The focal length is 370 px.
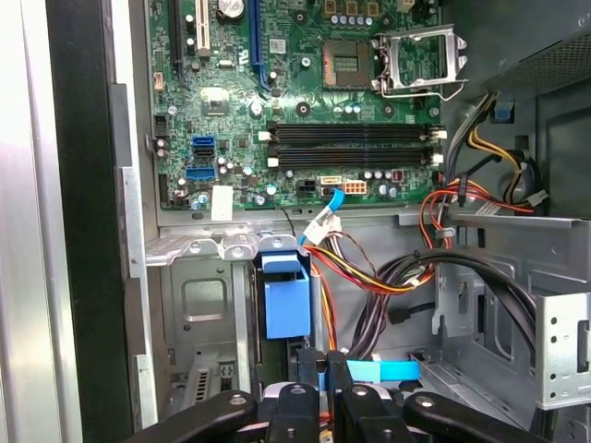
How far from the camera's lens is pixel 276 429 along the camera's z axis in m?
0.087

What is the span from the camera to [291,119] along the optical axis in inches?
12.06

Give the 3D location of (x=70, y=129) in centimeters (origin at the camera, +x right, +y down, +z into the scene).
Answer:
(-8.4, -3.6, 13.5)

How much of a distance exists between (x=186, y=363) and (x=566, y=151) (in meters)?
0.389

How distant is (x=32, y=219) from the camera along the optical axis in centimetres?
29.4

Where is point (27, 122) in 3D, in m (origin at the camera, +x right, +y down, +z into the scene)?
(-0.215, -0.084, 0.289)

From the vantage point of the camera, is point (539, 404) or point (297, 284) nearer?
point (297, 284)

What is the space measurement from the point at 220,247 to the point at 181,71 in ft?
0.588

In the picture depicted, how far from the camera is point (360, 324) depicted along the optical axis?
330 millimetres

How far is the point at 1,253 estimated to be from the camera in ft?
0.957

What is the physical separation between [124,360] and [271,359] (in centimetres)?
6.5

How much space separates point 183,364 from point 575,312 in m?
0.286

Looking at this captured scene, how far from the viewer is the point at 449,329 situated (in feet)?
0.971

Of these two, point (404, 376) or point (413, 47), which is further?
point (413, 47)

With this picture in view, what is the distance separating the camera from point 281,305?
6.63 inches

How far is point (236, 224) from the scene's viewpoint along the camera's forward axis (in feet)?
1.026

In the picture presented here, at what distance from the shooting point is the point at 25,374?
0.985ft

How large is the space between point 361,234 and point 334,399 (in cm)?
22.6

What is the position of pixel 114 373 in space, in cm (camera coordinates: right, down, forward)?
(-7.1, 5.8, 14.2)

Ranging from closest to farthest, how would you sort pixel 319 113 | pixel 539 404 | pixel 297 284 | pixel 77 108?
pixel 77 108
pixel 297 284
pixel 539 404
pixel 319 113

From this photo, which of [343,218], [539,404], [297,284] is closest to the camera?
[297,284]

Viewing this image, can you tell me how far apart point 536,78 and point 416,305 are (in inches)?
8.55

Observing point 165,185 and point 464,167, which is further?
point 464,167
